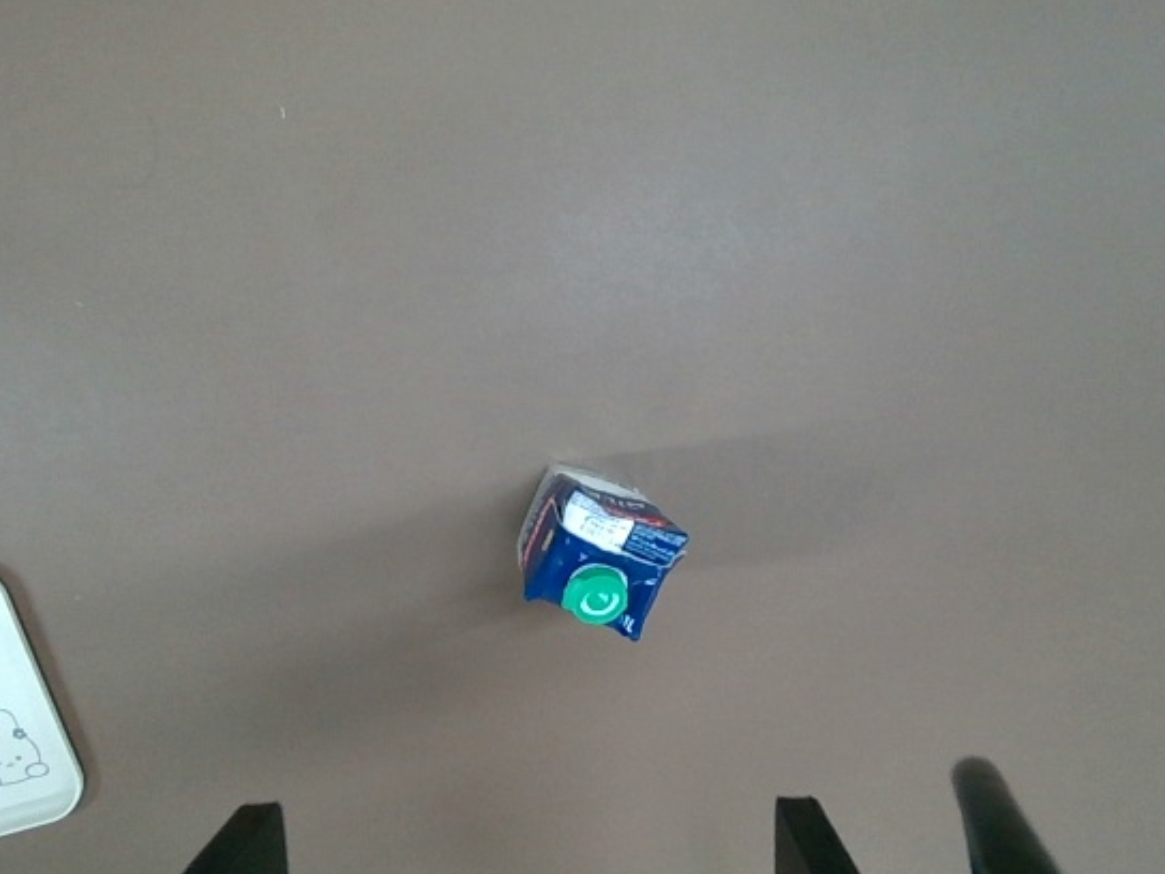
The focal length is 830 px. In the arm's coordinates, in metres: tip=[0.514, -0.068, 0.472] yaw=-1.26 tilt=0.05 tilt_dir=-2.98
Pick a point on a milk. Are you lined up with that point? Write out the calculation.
Milk: pixel (602, 560)
Where the gripper would land: (563, 535)
Offset right in the picture ~ 0.021 m
Offset up in the picture ~ -0.014 m
Picture right, in the arm's axes = (cos(yaw), sin(yaw)) = (cos(-1.26), sin(-1.26)) = (0.306, -0.952)
Picture up, in the arm's axes = (-sin(yaw), cos(yaw)) = (0.952, 0.306)
Move = offset right * picture right + offset up * picture up = 0.021 * (0.306, -0.952) + (-0.014) * (0.952, 0.306) = (-0.007, -0.024) m
Target = tip + move = (0.514, -0.068) + (-0.007, -0.024) = (0.507, -0.092) m
Length of the move = sqrt((-0.007)**2 + (-0.024)**2) = 0.025 m
Lined up (within 0.02 m)? 0.025 >= 0.02, so no
